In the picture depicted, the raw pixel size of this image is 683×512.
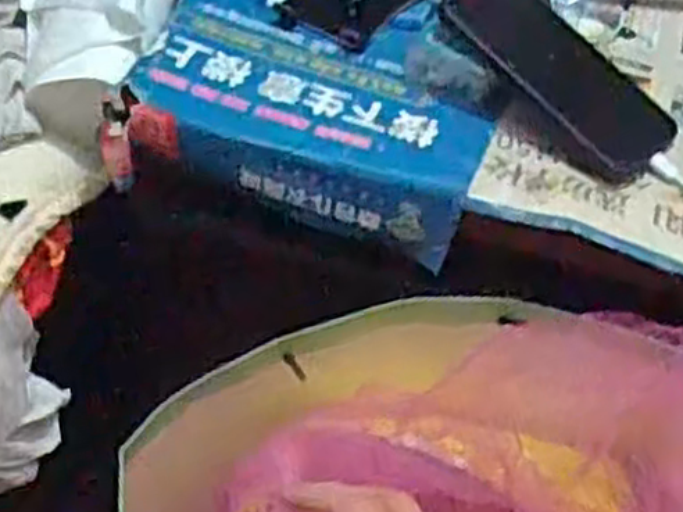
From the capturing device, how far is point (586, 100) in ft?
2.163

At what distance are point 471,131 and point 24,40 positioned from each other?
0.329 meters

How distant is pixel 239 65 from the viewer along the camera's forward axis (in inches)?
26.47

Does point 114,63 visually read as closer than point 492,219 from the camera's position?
No

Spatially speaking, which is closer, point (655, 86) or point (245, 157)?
point (245, 157)

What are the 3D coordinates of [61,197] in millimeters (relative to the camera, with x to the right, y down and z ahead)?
(-187, -39, 694)

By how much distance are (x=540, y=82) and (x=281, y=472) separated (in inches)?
11.54

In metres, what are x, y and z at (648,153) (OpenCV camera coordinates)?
(0.189, -0.063, 0.642)

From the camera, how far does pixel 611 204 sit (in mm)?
618

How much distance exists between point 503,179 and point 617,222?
71 mm

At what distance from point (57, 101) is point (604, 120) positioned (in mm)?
365

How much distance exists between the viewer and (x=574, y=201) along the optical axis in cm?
61.3

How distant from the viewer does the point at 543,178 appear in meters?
0.625

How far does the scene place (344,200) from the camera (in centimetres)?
63.4

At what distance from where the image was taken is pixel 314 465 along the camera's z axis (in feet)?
2.001

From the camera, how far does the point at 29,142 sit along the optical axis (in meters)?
0.702

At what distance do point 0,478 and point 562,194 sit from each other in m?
0.401

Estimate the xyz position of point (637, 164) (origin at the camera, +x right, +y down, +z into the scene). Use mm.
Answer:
(181, -56, 638)

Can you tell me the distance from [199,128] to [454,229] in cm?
16.7

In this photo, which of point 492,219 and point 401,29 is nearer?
point 492,219

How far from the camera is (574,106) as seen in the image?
658 mm
